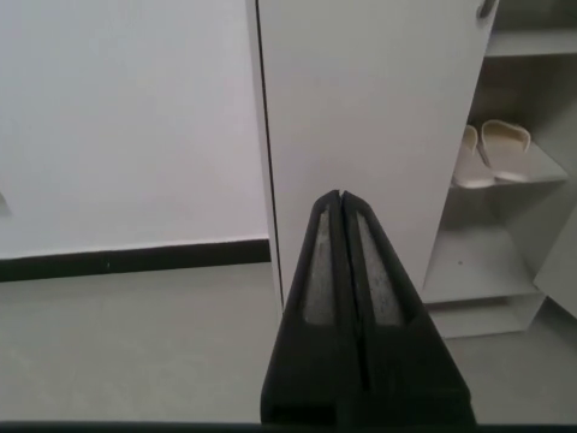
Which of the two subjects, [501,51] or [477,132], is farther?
[477,132]

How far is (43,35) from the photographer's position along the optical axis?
2.025 feet

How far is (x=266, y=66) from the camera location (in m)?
0.388

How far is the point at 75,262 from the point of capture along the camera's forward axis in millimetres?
898

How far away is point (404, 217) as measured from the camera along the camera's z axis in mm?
539

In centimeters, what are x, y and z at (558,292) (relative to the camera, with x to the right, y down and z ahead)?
(46.1, 13.0, 64.4)

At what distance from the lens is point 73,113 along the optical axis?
0.694 meters

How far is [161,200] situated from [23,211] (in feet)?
0.899

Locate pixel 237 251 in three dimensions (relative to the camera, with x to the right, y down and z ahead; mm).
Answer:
(-115, 81, 909)

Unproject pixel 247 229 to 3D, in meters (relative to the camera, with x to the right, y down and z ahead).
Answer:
(-0.090, 0.028, 0.882)

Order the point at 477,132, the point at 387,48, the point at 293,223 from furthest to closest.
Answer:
the point at 477,132
the point at 293,223
the point at 387,48

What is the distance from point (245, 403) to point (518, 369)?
1.695ft

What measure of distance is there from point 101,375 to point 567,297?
2.775 ft

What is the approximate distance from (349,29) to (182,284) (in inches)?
27.04

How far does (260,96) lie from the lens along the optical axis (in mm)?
402

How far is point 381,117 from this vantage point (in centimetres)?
43.7

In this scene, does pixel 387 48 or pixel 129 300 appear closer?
pixel 387 48

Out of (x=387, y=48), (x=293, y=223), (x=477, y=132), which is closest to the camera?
(x=387, y=48)

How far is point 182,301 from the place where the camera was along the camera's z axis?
2.846 feet

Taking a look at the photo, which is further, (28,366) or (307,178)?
(28,366)

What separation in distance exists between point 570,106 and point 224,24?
55.4cm

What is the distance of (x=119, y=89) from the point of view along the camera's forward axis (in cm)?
67.3

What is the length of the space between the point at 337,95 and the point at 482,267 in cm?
50.2
